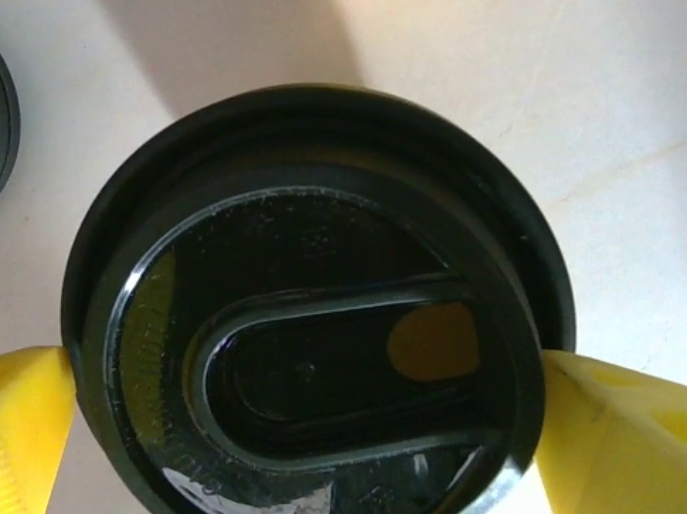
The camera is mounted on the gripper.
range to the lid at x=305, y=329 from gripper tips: 13 mm
